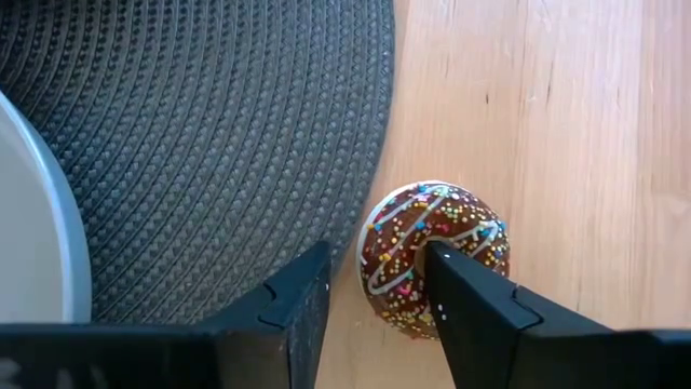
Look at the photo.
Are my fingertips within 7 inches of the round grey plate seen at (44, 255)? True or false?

True.

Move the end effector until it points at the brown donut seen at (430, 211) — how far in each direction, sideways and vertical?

0.5 inches to the right / 0.6 inches up.

